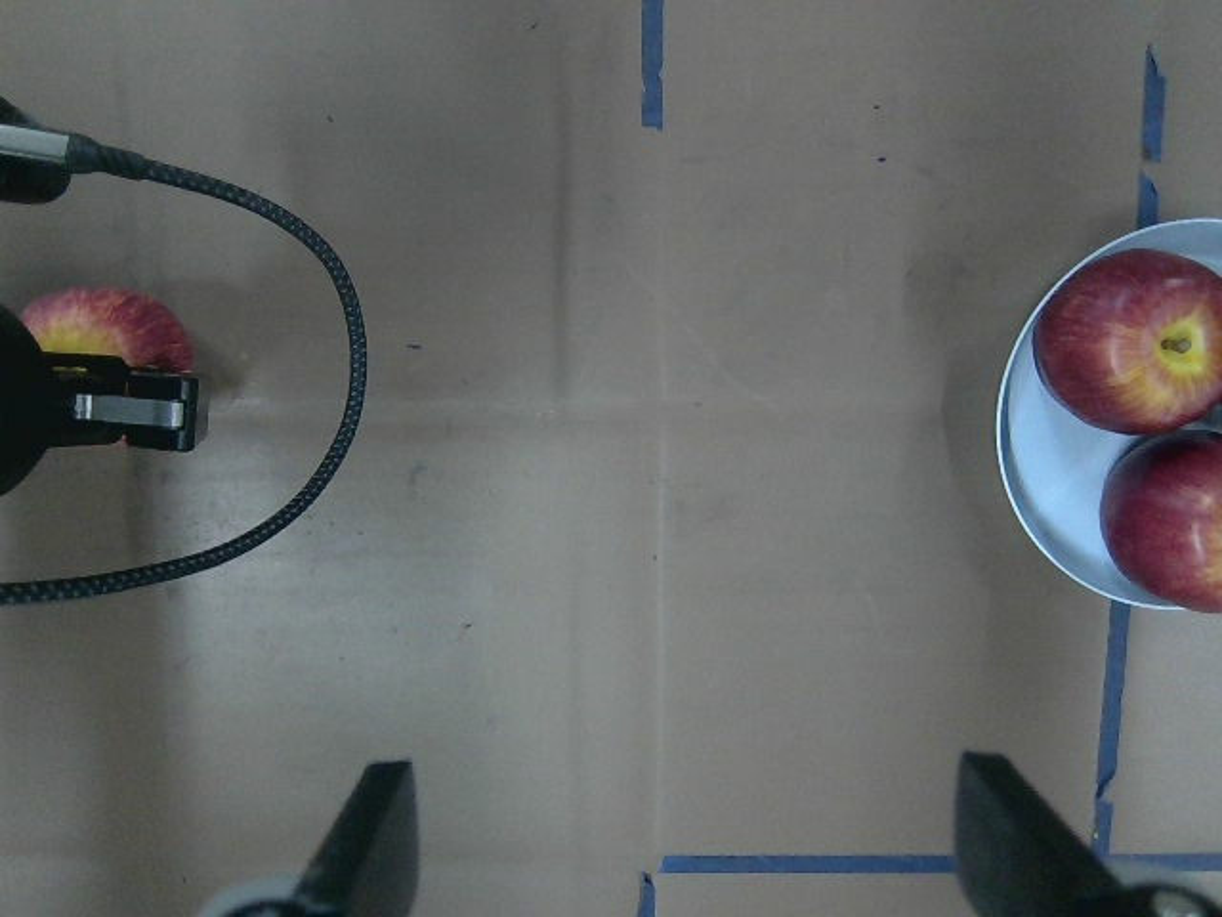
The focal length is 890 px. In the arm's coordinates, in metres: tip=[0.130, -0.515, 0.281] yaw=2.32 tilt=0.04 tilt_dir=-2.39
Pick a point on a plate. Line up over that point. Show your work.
Plate: at (1054, 457)
Where the gripper would land: (644, 543)
Gap right in the image ≈ 0.198 m
Gap up in the image ≈ 0.038 m
Image right, in the arm's axes = (cos(yaw), sin(yaw)) = (cos(2.32), sin(2.32)) = (-0.681, 0.732)
Image up, in the arm's axes = (-sin(yaw), cos(yaw)) = (-0.732, -0.681)
Move = gap right × image right + gap up × image up = 0.198 × (-0.681, 0.732) + 0.038 × (-0.732, -0.681) = (-0.163, 0.119) m
Goal = tip + move = (0.130, -0.515) + (-0.163, 0.119) = (-0.033, -0.396) m
Distance to move = √((-0.163)² + 0.119²) = 0.202 m
Lined up before the move (within 0.02 m)? 0.202 ≥ 0.02, so no
